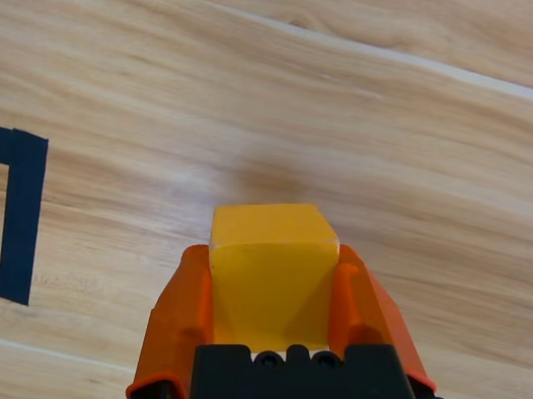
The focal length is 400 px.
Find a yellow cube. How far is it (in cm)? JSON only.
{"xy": [274, 252], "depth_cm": 12.7}
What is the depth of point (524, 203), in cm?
22.4
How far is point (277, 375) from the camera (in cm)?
7.8
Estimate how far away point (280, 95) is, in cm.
20.9
